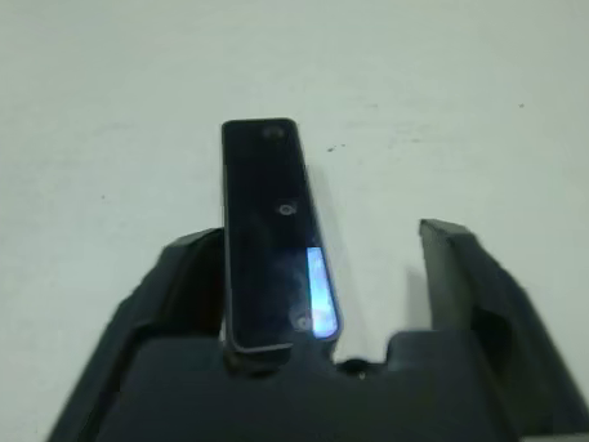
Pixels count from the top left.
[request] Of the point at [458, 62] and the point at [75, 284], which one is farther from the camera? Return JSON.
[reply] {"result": "point at [458, 62]"}
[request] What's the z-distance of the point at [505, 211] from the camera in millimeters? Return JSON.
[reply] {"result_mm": 142}
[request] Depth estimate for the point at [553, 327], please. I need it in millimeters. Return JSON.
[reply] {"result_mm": 111}
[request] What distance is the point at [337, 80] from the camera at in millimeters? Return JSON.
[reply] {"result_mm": 200}
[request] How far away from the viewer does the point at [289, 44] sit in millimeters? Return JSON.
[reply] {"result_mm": 224}
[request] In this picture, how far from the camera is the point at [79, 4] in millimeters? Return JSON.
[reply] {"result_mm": 252}
